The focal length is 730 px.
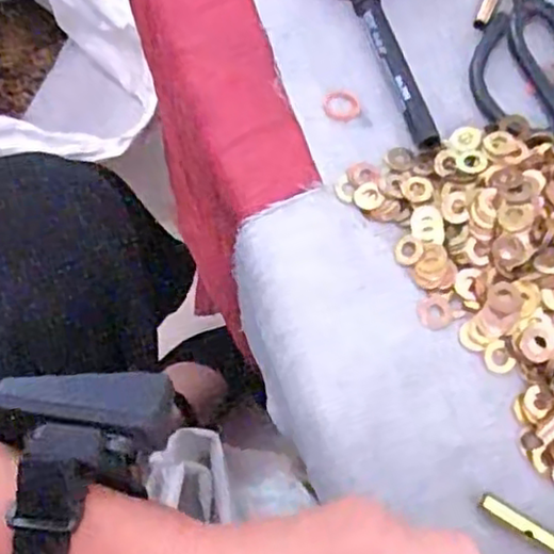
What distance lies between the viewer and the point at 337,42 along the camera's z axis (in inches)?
16.65

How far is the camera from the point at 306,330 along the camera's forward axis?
357 millimetres

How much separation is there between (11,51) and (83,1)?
267 millimetres

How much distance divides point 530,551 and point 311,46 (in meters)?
0.29

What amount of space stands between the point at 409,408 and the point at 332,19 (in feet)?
0.75

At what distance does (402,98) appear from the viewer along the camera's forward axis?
0.41 meters

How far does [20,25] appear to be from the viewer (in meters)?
0.89

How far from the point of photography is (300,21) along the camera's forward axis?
43.2 centimetres

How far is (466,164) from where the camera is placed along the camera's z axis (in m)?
0.39

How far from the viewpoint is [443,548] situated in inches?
10.69

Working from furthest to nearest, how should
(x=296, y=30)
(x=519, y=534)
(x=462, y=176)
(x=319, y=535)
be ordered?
(x=296, y=30), (x=462, y=176), (x=519, y=534), (x=319, y=535)

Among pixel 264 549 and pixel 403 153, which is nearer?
pixel 264 549

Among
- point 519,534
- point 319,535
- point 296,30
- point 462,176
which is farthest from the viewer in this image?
point 296,30

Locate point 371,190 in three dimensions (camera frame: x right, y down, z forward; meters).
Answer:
(0.051, -0.047, 0.396)

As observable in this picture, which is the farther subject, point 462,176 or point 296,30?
point 296,30

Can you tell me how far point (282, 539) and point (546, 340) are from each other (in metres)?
0.17

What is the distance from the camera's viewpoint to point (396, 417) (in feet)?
1.14

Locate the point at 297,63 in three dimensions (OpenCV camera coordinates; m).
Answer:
(0.012, -0.122, 0.423)

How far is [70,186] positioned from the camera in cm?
37.8

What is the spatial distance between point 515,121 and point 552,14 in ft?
0.27

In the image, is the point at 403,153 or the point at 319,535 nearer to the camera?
the point at 319,535

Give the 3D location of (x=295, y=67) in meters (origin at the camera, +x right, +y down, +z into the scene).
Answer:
(0.011, -0.119, 0.422)

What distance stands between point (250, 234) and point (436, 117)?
0.12m
